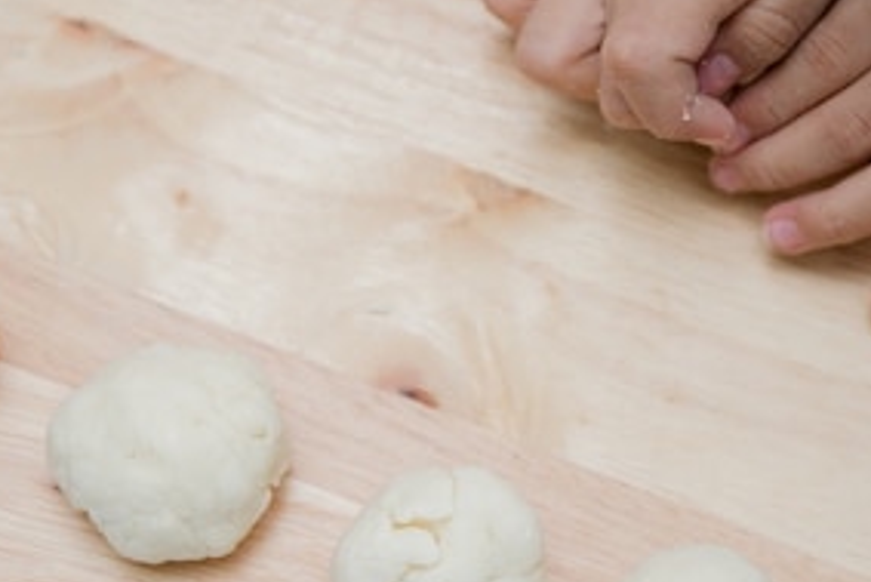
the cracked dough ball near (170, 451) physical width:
1.7 in
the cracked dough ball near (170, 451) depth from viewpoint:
20.4 in
